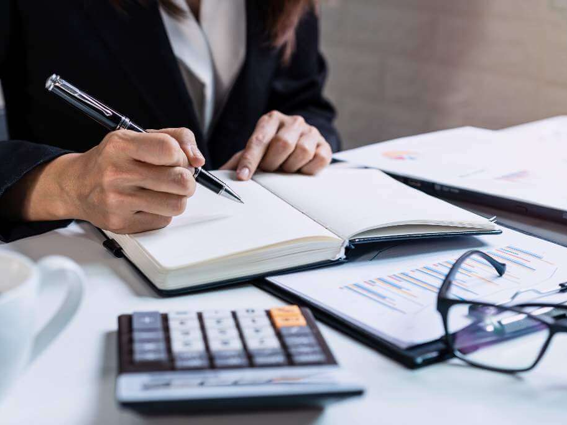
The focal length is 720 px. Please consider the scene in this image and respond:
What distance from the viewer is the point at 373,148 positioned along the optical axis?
1.09 m

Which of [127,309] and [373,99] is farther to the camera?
[373,99]

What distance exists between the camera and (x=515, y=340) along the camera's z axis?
1.87 ft

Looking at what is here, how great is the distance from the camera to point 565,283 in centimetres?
64

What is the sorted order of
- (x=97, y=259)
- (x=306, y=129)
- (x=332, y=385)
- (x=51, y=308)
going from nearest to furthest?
(x=332, y=385) < (x=51, y=308) < (x=97, y=259) < (x=306, y=129)

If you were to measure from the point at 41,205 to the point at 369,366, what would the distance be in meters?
0.42

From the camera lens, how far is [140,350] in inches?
18.9

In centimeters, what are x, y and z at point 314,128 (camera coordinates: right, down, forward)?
(4, -12, 102)

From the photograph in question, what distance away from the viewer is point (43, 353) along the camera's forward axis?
53 cm

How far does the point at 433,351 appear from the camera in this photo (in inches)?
21.1

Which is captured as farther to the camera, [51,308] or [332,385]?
[51,308]

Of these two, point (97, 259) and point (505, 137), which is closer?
point (97, 259)

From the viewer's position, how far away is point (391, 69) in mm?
1979

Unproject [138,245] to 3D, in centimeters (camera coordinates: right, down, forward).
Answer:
(-13, 3, 67)

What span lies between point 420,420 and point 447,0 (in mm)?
1509

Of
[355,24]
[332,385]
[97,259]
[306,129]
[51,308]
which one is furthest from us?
[355,24]

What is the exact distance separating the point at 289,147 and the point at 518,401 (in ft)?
1.66

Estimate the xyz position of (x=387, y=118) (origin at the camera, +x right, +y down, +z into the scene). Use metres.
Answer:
(0.29, -0.26, 2.04)

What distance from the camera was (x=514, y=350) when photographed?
21.8 inches

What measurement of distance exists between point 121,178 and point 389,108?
1.43 meters

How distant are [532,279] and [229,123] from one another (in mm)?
771

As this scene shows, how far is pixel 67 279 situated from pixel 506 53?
1.48 meters

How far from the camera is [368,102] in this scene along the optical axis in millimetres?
2075
